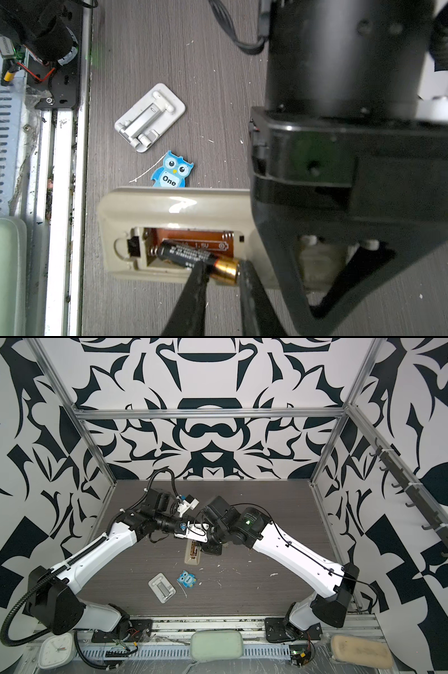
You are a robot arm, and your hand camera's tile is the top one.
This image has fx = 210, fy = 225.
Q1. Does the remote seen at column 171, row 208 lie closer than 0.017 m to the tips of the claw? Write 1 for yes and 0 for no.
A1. 0

